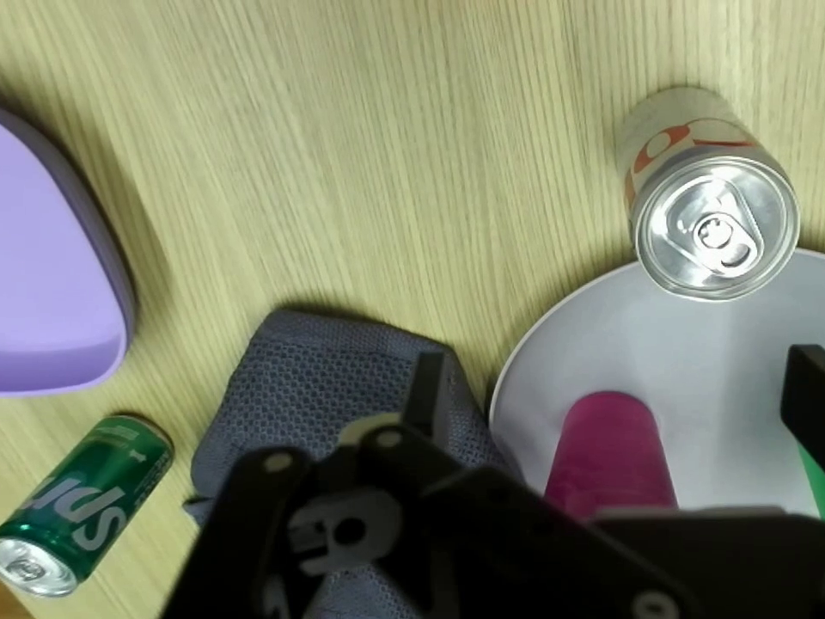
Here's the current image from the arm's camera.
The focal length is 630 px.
> width of the upright Sprite can at (80, 506) in centimetres?
5.7
> The lilac dish at (19, 249) — depth in centimetres?
38.0
> How far apart, point to point, are the magenta cup at (612, 447) and the upright Sprite can at (80, 506) in centimetres?
31.9
